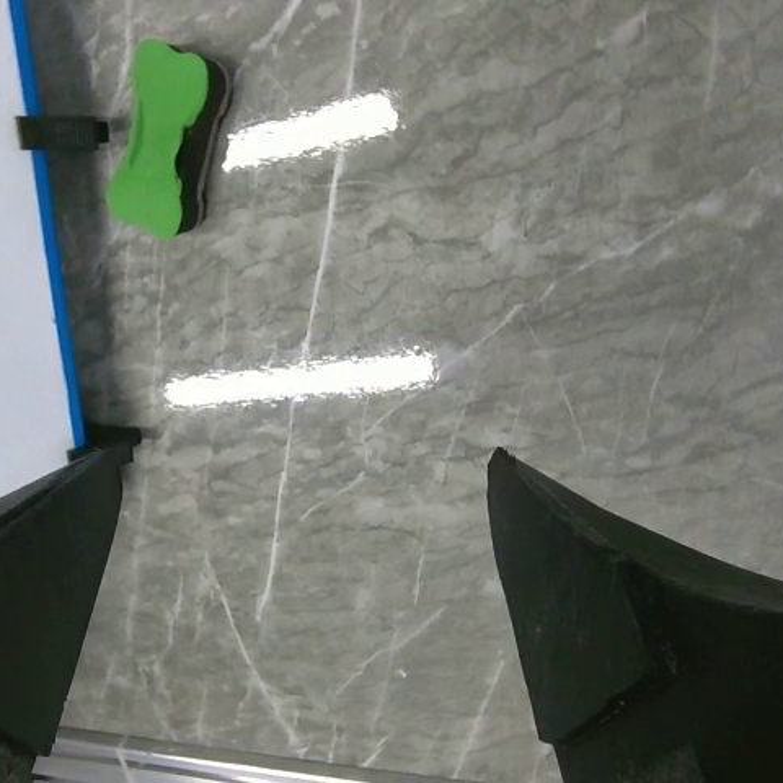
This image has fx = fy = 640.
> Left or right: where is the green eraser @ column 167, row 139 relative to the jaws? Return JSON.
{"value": "left"}
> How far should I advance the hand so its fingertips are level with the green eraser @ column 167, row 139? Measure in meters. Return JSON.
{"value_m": 0.158}
